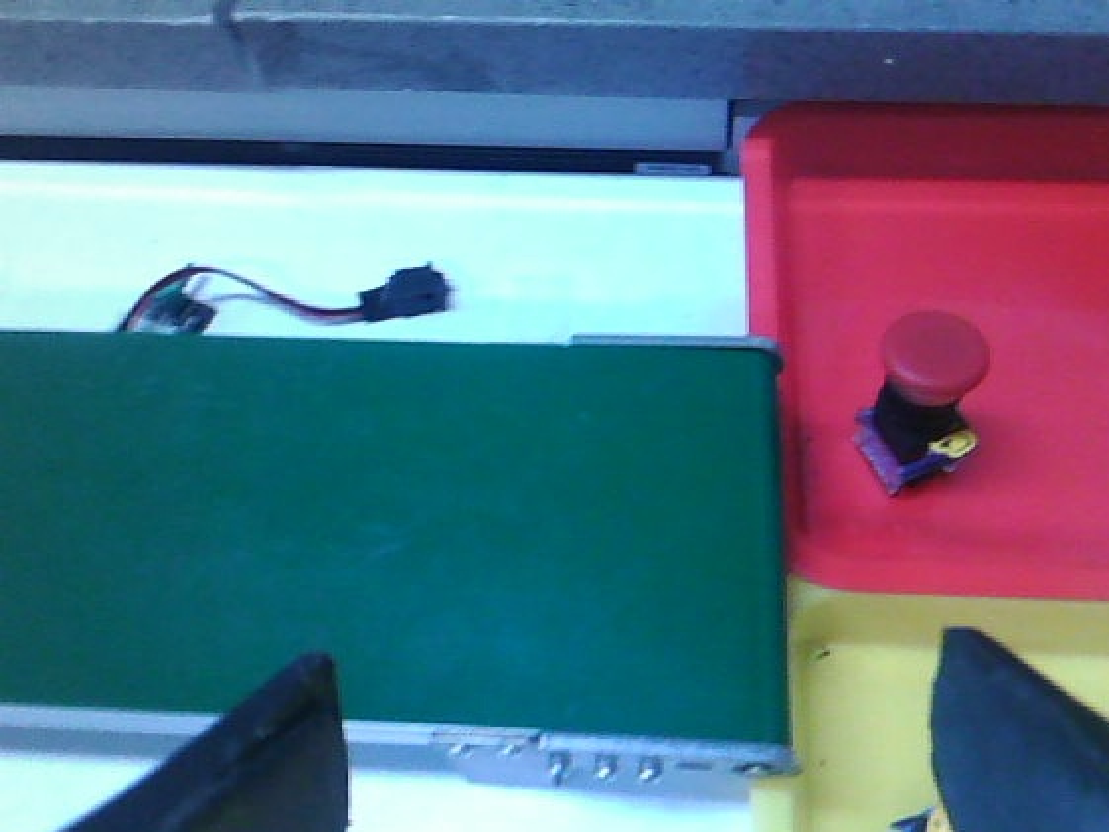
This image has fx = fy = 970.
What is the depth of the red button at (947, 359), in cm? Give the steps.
True size ≈ 3.7 cm
Edges: (882, 359), (989, 359)
Size in pixels = 989 − 882 = 107 px
Depth = focal length × true size / size in pixels = 970 × 3.7 / 107 = 33.5 cm
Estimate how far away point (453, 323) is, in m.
0.463
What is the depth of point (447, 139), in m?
0.507
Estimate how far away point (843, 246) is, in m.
0.477
